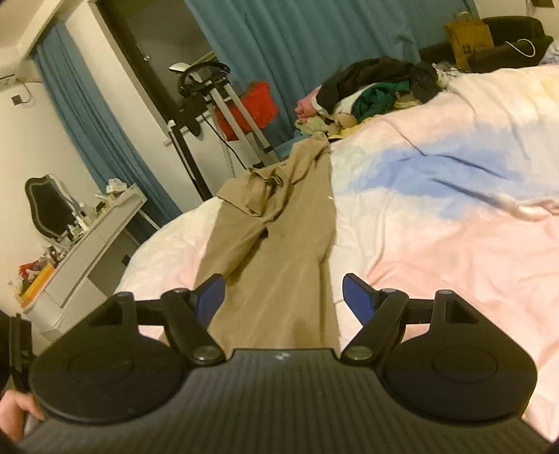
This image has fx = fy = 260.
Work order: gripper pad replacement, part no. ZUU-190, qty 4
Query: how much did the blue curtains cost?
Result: can't tell from the photo
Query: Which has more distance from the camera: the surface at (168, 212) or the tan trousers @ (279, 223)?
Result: surface at (168, 212)
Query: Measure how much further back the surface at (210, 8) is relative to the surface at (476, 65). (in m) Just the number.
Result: 0.44
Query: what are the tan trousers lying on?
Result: the bed
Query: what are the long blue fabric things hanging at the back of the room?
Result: curtains
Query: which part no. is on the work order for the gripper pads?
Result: ZUU-190
